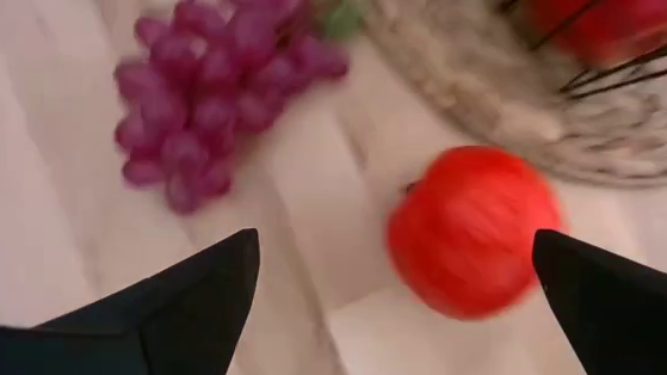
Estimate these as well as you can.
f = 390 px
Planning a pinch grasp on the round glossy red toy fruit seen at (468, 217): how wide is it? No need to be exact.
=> 6 cm.
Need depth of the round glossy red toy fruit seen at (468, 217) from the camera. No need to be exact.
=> 14 cm.
